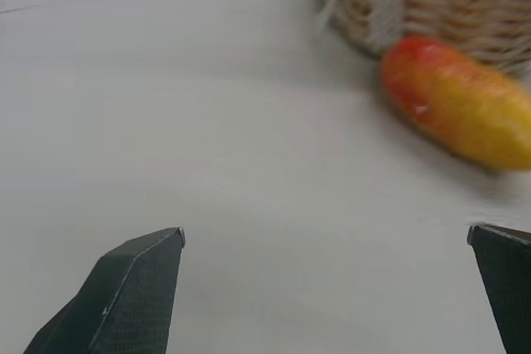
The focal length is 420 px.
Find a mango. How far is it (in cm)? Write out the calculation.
Position in the image: (465, 105)
Endpoints: (444, 145), (487, 66)
Size in the image = sqrt((487 - 444)^2 + (145 - 66)^2) = 90 px
Real size: about 5.5 cm
Distance from the camera = focal length * real size / size in the image = 420 * 5.5 / 90 = 25.7 cm
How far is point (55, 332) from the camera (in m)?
0.060
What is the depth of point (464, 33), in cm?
26.2
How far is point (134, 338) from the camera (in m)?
0.069
